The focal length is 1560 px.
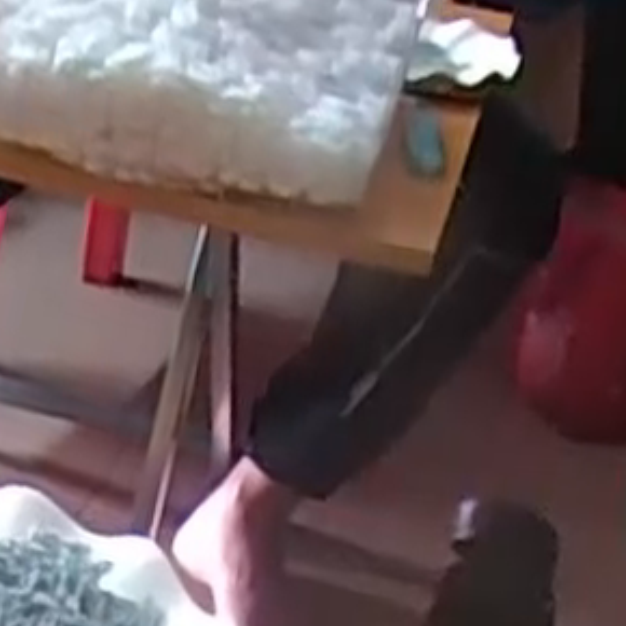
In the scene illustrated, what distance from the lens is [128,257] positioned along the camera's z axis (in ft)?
5.827

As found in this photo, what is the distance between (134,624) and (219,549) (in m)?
0.994

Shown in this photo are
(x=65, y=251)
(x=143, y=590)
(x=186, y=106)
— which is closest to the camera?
(x=143, y=590)

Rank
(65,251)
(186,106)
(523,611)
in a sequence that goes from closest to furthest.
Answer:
(186,106), (523,611), (65,251)

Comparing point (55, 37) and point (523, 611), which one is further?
point (523, 611)

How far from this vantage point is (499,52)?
117.7cm

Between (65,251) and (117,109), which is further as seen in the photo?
(65,251)

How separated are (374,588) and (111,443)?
11.29 inches

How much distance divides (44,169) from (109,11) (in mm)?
99

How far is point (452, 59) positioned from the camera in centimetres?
117.9

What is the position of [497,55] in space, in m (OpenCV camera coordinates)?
(0.138, -0.194, 1.171)

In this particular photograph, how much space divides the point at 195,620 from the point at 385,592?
3.301ft

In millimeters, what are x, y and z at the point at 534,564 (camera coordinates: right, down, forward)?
(194, 221, 1412)

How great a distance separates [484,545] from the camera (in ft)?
4.590

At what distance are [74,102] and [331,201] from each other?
15.1 centimetres

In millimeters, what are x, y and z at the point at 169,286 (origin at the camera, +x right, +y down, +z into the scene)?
(-168, -32, 1814)

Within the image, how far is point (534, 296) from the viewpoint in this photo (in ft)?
5.467

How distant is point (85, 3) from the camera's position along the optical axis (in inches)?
33.82

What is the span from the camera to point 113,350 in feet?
6.186

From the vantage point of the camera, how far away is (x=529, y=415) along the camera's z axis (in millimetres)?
1724

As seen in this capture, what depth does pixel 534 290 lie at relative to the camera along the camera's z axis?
65.48 inches

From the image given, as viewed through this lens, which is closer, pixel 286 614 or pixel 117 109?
pixel 117 109

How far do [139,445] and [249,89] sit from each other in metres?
0.715
